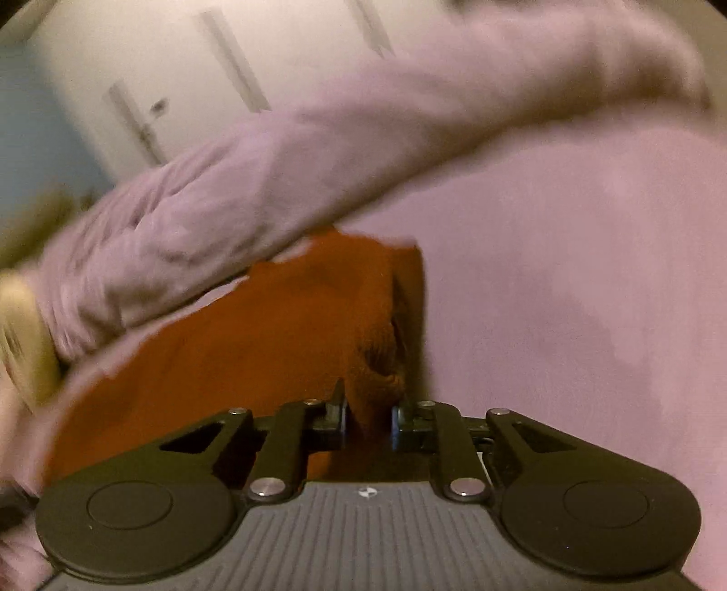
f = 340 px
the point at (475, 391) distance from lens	16.9 centimetres
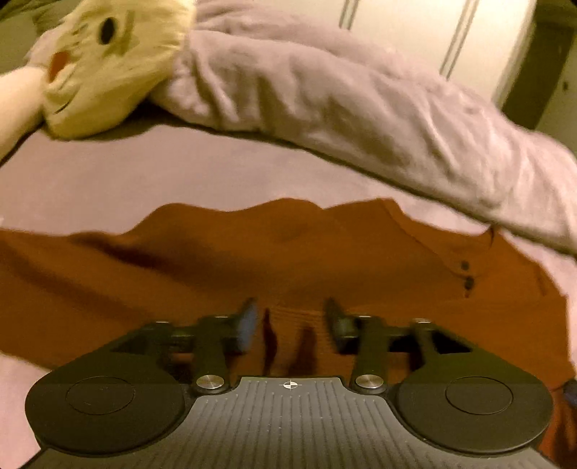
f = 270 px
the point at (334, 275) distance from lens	19.8 centimetres
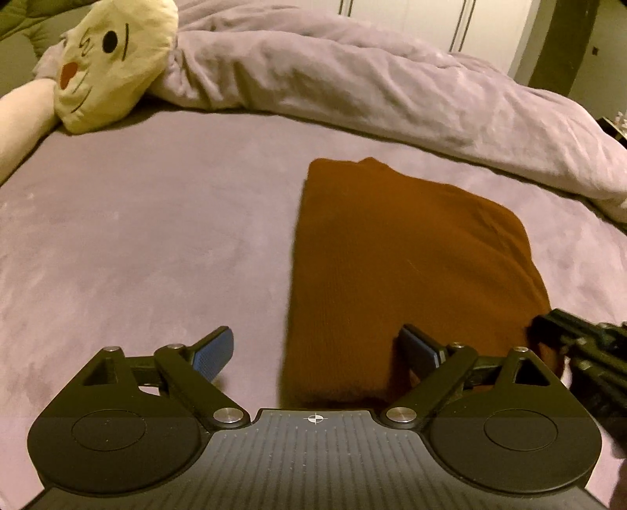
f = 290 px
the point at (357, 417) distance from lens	6.2 centimetres
